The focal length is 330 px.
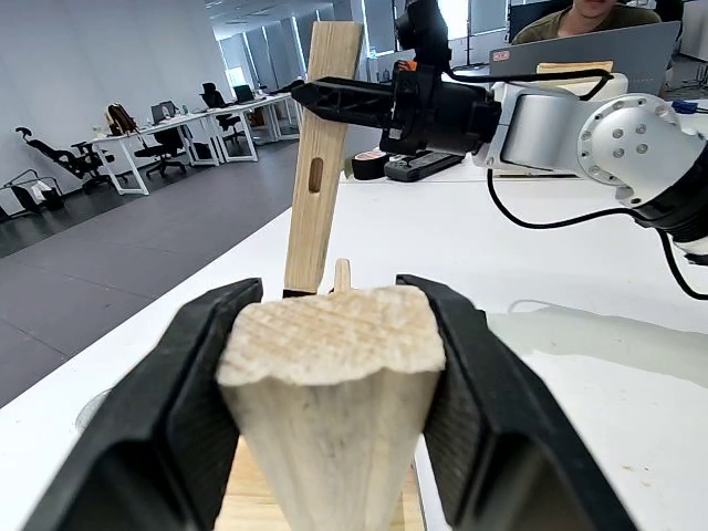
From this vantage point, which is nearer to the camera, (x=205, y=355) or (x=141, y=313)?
(x=205, y=355)

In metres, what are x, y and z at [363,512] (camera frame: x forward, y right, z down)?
(0.093, 0.004, 0.065)

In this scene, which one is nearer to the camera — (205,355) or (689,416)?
(205,355)

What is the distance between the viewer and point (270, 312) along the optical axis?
75 millimetres

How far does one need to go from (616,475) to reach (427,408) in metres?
0.239

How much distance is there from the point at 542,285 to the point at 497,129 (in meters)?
0.216

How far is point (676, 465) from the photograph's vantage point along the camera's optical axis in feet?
0.703

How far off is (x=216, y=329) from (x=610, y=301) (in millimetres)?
410

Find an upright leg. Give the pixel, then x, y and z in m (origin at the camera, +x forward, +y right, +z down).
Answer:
(332, 364), at (0.064, -0.003, 0.017)

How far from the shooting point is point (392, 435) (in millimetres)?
72

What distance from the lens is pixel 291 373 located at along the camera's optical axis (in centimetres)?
6.3

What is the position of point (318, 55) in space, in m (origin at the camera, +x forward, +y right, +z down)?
(0.238, -0.022, -0.157)

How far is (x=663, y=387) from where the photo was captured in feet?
0.854

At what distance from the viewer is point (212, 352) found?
0.065 metres

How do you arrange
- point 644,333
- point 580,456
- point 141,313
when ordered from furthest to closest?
point 141,313 > point 644,333 > point 580,456

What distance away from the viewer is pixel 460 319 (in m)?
0.068

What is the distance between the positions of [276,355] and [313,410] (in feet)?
0.043

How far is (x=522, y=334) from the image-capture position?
0.333 metres
